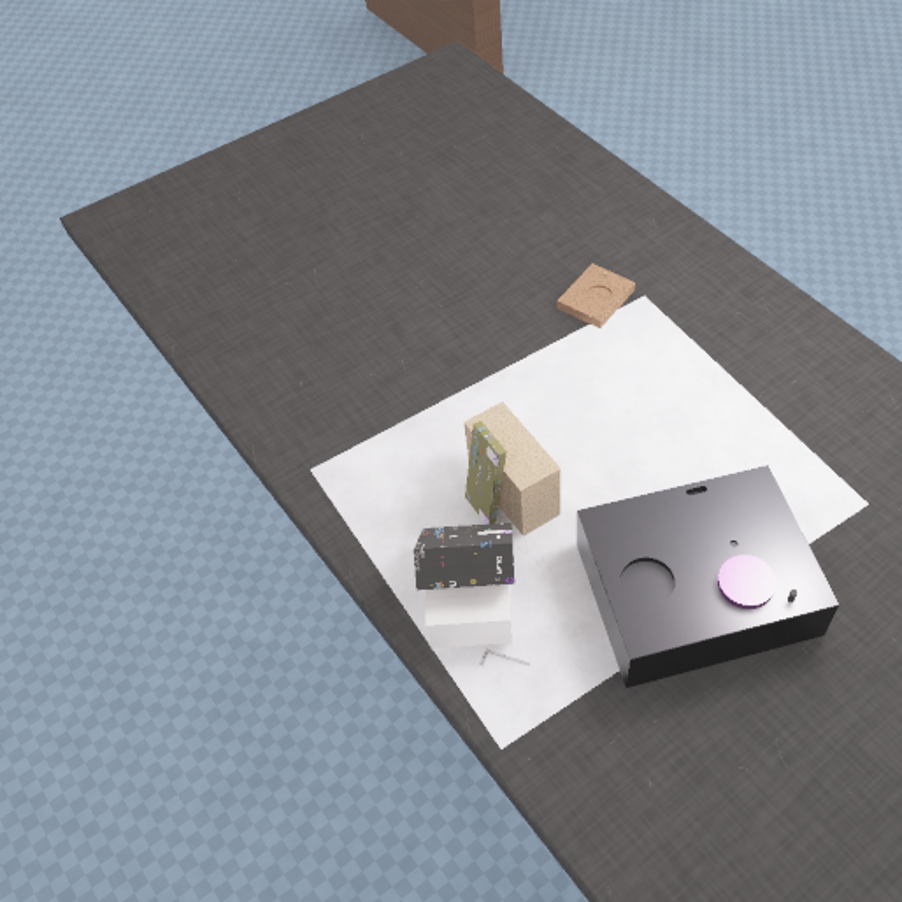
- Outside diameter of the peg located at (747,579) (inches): 1.9 inches
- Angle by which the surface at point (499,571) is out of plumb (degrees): 46°
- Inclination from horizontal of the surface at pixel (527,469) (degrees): 0°
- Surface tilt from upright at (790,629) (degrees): 0°
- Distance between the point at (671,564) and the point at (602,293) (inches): 15.4 inches
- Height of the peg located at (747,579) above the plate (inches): 0.3 inches
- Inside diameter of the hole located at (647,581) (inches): 1.9 inches
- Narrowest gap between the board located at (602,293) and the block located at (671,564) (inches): 10.4 inches
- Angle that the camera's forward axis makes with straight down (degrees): 37°
